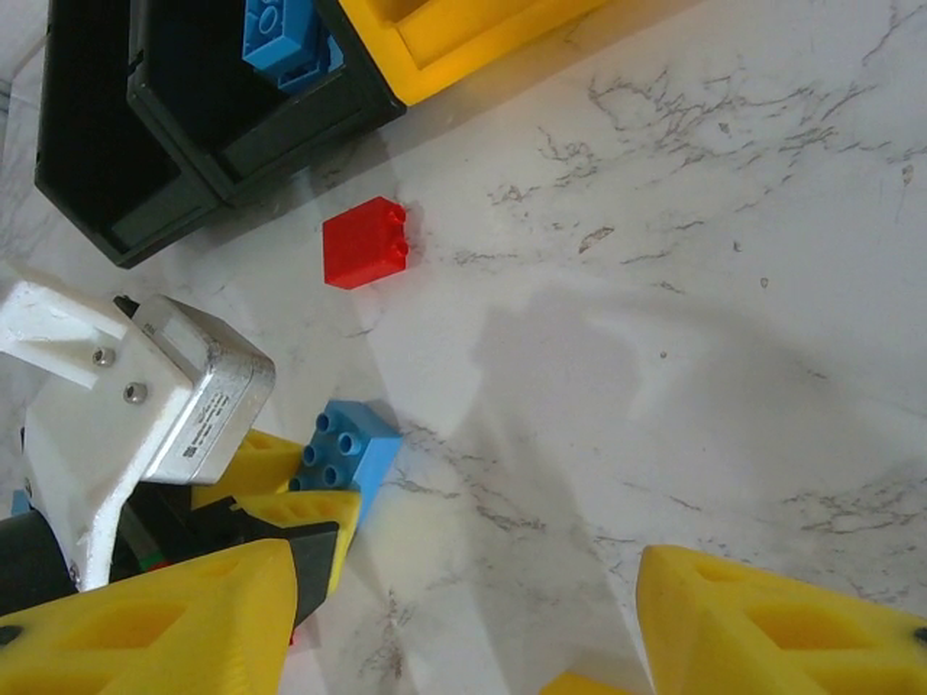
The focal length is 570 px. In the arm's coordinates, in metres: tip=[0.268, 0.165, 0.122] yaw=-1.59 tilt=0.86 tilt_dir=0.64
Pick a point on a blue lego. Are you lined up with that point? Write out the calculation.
Blue lego: pixel (352, 449)
Where the gripper would land, going straight down: (669, 525)
Offset right in the picture ≈ -0.118 m
Offset up in the picture ≈ 0.026 m
Picture right, in the arm's axes = (cos(yaw), sin(yaw)) = (cos(-1.59), sin(-1.59)) = (-0.019, -1.000)
Picture up, in the arm's axes = (-sin(yaw), cos(yaw)) = (1.000, -0.019)
Move = offset right × picture right + offset up × picture up = -0.118 × (-0.019, -1.000) + 0.026 × (1.000, -0.019) = (0.028, 0.118) m
Goal = tip + move = (0.268, 0.165) + (0.028, 0.118) = (0.296, 0.283) m
Distance to move = √(0.028² + 0.118²) = 0.121 m
Lined up (within 0.02 m)? 0.121 ≥ 0.02, so no
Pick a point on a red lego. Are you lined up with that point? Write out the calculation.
Red lego: pixel (365, 249)
Where the gripper would land, going straight down: (669, 525)
Offset right in the picture ≈ -0.119 m
Offset up in the picture ≈ 0.114 m
Picture right, in the arm's axes = (cos(yaw), sin(yaw)) = (cos(-1.59), sin(-1.59)) = (-0.019, -1.000)
Picture up, in the arm's axes = (-sin(yaw), cos(yaw)) = (1.000, -0.019)
Move = offset right × picture right + offset up × picture up = -0.119 × (-0.019, -1.000) + 0.114 × (1.000, -0.019) = (0.116, 0.117) m
Goal = tip + move = (0.268, 0.165) + (0.116, 0.117) = (0.384, 0.282) m
Distance to move = √(0.116² + 0.117²) = 0.165 m
Lined up (within 0.02 m)? 0.165 ≥ 0.02, so no
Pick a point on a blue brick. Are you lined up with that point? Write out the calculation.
Blue brick: pixel (281, 28)
Where the gripper would land, going straight down: (669, 525)
Offset right in the picture ≈ -0.145 m
Offset up in the picture ≈ 0.219 m
Picture right, in the arm's axes = (cos(yaw), sin(yaw)) = (cos(-1.59), sin(-1.59)) = (-0.019, -1.000)
Picture up, in the arm's axes = (-sin(yaw), cos(yaw)) = (1.000, -0.019)
Move = offset right × picture right + offset up × picture up = -0.145 × (-0.019, -1.000) + 0.219 × (1.000, -0.019) = (0.222, 0.141) m
Goal = tip + move = (0.268, 0.165) + (0.222, 0.141) = (0.490, 0.306) m
Distance to move = √(0.222² + 0.141²) = 0.263 m
Lined up (within 0.02 m)? 0.263 ≥ 0.02, so no
